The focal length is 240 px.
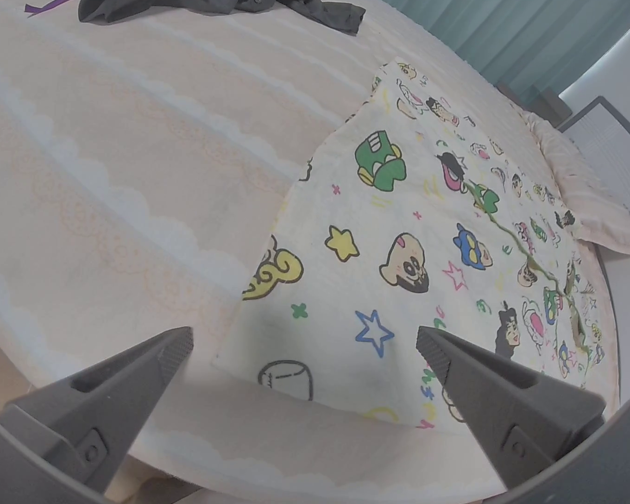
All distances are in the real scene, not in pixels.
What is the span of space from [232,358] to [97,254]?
75mm

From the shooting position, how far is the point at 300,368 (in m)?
0.10

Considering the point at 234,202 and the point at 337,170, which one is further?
the point at 337,170

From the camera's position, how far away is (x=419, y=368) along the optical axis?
0.13 metres

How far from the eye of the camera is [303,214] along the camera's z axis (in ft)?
0.44

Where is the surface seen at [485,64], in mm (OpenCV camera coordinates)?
(1051, -1071, 985)

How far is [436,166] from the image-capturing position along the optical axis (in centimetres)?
18.5

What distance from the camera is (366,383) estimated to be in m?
0.11

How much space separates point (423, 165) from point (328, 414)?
0.612 feet

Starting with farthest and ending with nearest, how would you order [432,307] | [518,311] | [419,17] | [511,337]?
1. [419,17]
2. [518,311]
3. [511,337]
4. [432,307]

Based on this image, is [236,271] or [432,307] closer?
[236,271]

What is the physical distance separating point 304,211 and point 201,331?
8.1 centimetres

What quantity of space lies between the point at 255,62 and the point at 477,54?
5.259ft

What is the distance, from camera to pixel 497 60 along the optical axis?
0.94 metres

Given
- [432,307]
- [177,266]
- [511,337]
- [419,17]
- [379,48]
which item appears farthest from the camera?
[419,17]

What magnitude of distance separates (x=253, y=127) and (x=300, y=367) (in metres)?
0.14

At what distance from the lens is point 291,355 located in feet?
0.34

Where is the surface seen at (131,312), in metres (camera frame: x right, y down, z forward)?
(-0.075, 0.027, 0.084)

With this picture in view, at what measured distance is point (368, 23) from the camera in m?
0.37

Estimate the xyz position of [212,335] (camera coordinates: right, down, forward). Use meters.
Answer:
(-0.043, 0.036, 0.096)

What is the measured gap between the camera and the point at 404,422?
0.12 m

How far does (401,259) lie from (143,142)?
17.3 centimetres

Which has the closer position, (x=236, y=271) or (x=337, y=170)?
(x=236, y=271)
